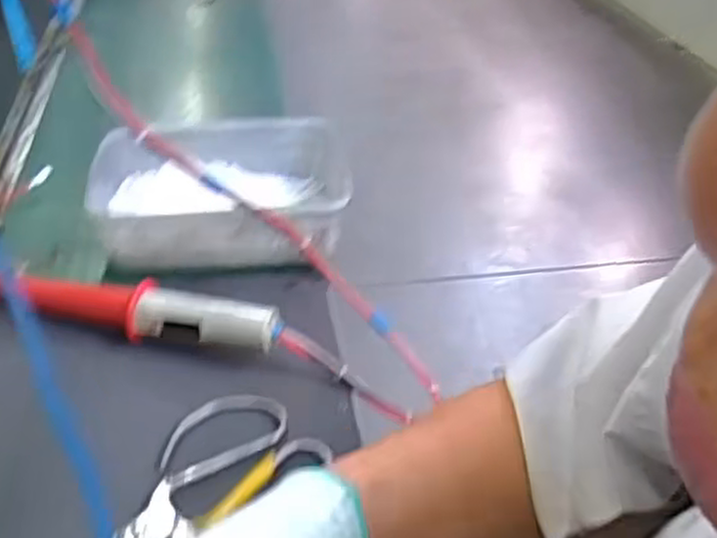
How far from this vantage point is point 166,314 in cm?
55.2

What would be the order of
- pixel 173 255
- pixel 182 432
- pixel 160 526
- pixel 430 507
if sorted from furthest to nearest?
pixel 173 255, pixel 182 432, pixel 160 526, pixel 430 507

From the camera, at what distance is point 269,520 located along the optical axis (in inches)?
12.35

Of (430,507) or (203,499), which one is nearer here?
(430,507)

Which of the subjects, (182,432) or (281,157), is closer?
(182,432)

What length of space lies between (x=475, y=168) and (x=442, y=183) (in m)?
0.19

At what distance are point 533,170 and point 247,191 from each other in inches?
64.94

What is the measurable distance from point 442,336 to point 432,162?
633 mm

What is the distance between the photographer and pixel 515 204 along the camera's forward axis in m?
2.08

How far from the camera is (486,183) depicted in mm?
2155

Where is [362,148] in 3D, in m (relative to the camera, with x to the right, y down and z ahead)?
(0.005, -0.302, 1.906)

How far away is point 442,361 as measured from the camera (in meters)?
1.60

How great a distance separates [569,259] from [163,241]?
1.50 meters

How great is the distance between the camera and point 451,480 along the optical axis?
0.37 meters

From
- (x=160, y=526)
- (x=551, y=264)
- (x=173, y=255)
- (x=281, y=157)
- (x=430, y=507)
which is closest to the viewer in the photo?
(x=430, y=507)

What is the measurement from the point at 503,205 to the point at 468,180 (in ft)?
0.41

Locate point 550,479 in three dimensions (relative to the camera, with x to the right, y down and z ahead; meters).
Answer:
(0.086, 0.097, 0.393)

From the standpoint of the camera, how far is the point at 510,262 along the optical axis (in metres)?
1.94

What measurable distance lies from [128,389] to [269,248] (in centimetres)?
16.4

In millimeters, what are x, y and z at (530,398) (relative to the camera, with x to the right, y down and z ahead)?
(83, 63, 412)

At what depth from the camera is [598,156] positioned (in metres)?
2.29

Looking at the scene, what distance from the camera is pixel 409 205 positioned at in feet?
6.35
